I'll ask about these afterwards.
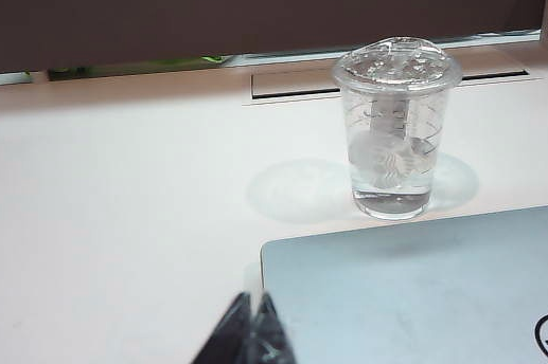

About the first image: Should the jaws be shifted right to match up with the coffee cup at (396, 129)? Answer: Yes
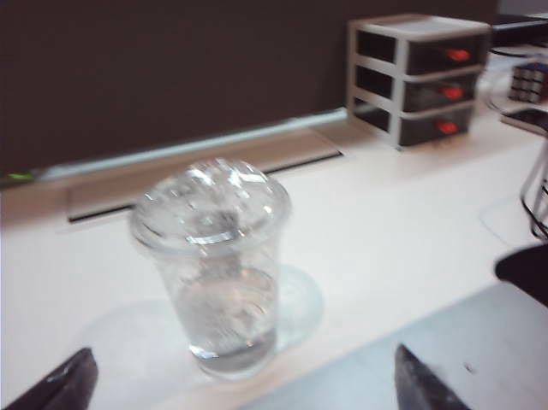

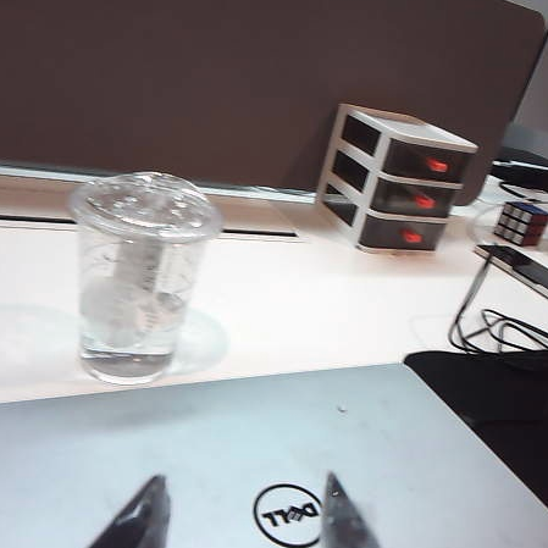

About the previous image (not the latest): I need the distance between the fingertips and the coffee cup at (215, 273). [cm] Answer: 11.8
